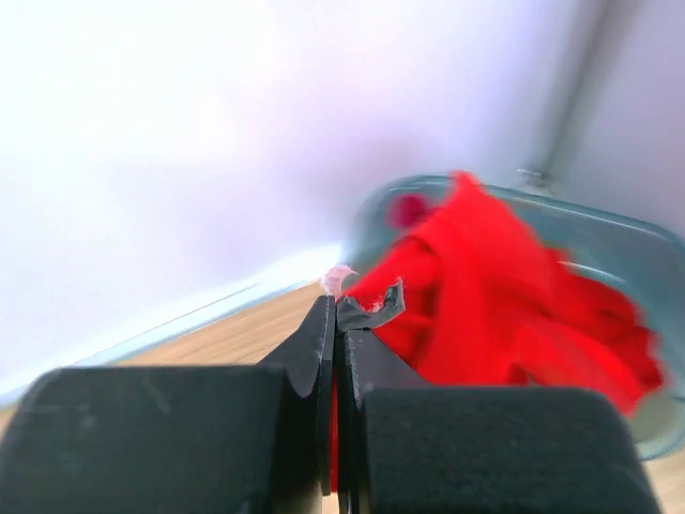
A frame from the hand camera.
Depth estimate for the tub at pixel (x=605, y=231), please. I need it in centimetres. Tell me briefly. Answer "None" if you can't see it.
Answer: Roughly 46.9 centimeters.
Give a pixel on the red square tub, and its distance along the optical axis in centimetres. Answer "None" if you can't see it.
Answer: None
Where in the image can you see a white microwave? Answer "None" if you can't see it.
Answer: None
